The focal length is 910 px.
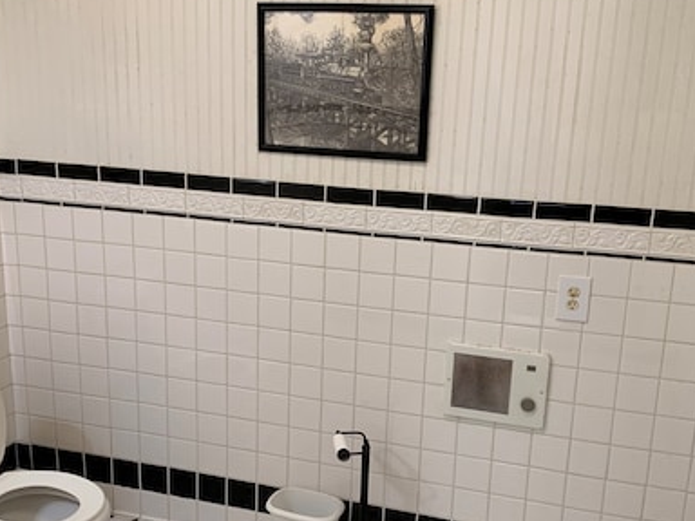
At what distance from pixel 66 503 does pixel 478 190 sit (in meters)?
1.64

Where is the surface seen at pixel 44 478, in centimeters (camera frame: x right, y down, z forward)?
(-97, 70, 285)

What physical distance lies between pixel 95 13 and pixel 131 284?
91 centimetres

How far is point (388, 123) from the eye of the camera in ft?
9.14

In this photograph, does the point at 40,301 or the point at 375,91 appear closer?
the point at 375,91

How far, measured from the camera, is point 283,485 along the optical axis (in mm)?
3171

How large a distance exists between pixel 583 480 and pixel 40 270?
6.59 ft

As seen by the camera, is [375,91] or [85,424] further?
[85,424]

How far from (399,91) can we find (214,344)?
1073mm

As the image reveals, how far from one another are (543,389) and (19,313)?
1909 mm

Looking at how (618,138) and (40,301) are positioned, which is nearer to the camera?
(618,138)

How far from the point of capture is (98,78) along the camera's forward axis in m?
3.04

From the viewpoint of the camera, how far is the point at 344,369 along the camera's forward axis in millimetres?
3003

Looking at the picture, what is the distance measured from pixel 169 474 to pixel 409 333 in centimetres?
109

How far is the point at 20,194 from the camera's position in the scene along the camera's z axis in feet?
10.6

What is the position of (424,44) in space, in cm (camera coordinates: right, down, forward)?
(22, -63, 270)

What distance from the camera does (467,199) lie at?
9.10ft

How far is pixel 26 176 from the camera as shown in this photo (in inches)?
126

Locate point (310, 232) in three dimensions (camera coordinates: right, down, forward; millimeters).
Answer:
(-121, -89, 2942)

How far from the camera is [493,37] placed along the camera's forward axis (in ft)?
8.71

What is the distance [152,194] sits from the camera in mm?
3076
